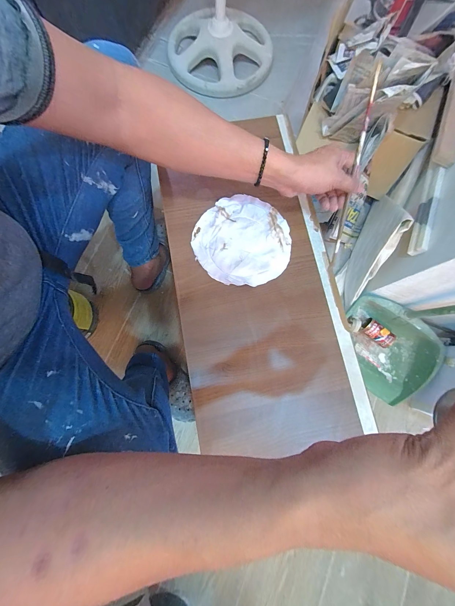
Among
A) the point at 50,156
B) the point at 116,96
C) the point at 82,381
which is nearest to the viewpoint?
the point at 116,96

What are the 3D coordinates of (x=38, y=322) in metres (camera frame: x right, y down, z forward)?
(-0.285, 0.029, 0.352)

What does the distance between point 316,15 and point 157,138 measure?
1.351m

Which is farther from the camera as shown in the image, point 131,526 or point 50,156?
point 50,156

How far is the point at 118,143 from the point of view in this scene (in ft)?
1.008

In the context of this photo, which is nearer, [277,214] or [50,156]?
[50,156]

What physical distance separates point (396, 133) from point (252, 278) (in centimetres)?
65.2

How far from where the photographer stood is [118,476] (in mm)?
182

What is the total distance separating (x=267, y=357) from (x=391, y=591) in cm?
74.5

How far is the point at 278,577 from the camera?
0.577m

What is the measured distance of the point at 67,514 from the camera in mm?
164

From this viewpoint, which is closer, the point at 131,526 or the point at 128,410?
the point at 131,526

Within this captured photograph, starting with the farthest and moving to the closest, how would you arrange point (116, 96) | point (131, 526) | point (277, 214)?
point (277, 214) > point (116, 96) > point (131, 526)

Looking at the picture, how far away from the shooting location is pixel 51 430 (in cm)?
26.0

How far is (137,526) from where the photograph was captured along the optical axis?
0.502ft

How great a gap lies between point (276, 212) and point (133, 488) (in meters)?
0.466

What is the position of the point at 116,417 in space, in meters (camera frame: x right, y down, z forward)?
(-0.133, 0.137, 0.280)

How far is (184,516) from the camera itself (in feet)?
0.492

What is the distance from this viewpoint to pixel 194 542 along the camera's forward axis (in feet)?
0.466

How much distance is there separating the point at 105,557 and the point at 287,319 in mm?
364

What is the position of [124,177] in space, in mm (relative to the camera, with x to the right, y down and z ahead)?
(-200, -244, 455)

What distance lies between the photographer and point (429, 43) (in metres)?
0.583

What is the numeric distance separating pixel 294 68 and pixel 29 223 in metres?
1.210
